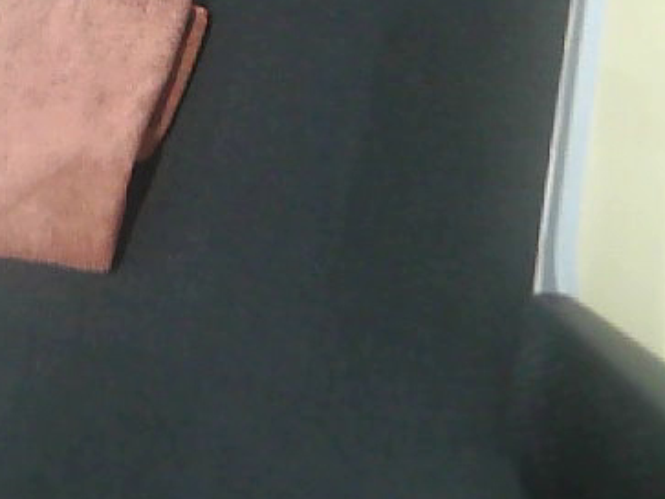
Is it a move to the right to line the TCP up with the reddish-brown towel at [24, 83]? Write 1 for yes and 0 for no. 0
How much more must the gripper move forward for its fingers to be level with the reddish-brown towel? That'd be 37.3 centimetres.
